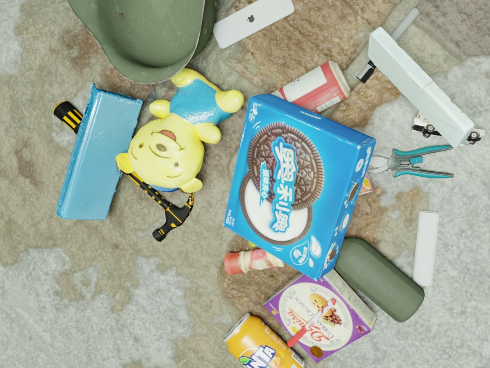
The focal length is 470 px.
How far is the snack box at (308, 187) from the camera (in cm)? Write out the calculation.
Opposite edges: (318, 114), (270, 253)
Physical span across the view: about 23.0 cm
Apparent span = sqrt((318 - 270)^2 + (253 - 114)^2) = 147 px
Depth = focal length * physical span / apparent span = 470 * 23.0 / 147 = 73.5 cm
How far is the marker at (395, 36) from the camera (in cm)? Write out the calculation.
Opposite edges: (417, 9), (360, 80)
Physical span across the view: about 15.0 cm
Apparent span = sqrt((417 - 360)^2 + (80 - 9)^2) = 91 px
Depth = focal length * physical span / apparent span = 470 * 15.0 / 91 = 77.5 cm
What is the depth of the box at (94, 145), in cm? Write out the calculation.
Opposite edges: (116, 93), (78, 219)
Physical span across the view: about 23.4 cm
Apparent span = sqrt((116 - 78)^2 + (219 - 93)^2) = 132 px
Depth = focal length * physical span / apparent span = 470 * 23.4 / 132 = 83.3 cm
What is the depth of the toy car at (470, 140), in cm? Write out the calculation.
Opposite edges: (412, 122), (480, 140)
Physical span across the view: about 11.4 cm
Apparent span = sqrt((480 - 412)^2 + (140 - 122)^2) = 70 px
Depth = focal length * physical span / apparent span = 470 * 11.4 / 70 = 76.5 cm
